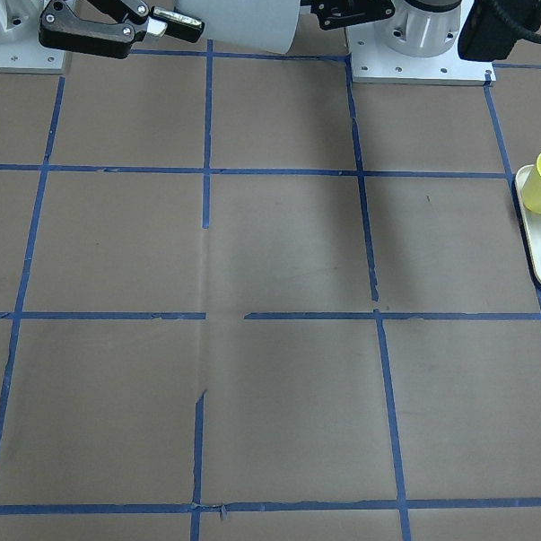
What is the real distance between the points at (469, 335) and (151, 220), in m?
0.479
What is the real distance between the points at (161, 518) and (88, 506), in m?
0.086
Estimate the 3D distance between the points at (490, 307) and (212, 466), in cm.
43.7
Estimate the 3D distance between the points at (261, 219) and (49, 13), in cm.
56.6
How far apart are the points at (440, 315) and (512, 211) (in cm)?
21.7
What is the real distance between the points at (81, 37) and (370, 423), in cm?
59.8
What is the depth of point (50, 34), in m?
0.399
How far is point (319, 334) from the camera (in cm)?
84.5
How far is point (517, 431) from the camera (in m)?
0.795
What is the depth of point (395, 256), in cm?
91.0
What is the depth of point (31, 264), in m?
0.878
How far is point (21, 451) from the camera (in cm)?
75.2
